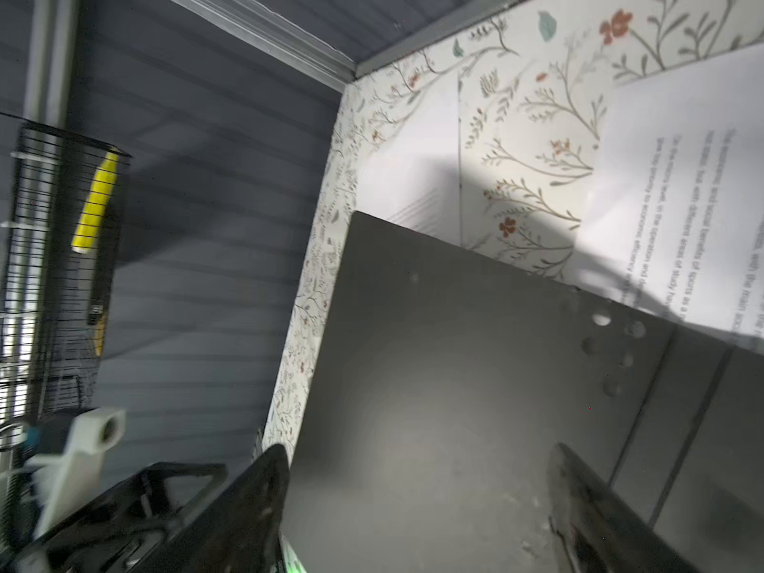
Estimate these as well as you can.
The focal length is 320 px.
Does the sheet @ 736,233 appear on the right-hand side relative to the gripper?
Yes.
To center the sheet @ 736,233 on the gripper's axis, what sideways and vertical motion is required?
Move the gripper 137 mm right and 42 mm up.
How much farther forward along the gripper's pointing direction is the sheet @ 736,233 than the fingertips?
Looks like 68 mm.
